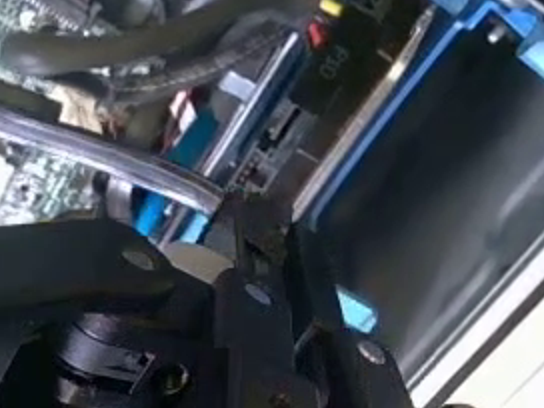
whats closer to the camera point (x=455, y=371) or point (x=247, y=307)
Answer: Point (x=247, y=307)
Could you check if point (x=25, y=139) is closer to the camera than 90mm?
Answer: No
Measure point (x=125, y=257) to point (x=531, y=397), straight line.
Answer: 318mm
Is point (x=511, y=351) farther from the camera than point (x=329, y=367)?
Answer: Yes
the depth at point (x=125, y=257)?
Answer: 107mm
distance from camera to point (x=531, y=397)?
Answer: 377mm
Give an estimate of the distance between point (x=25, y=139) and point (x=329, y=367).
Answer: 73mm
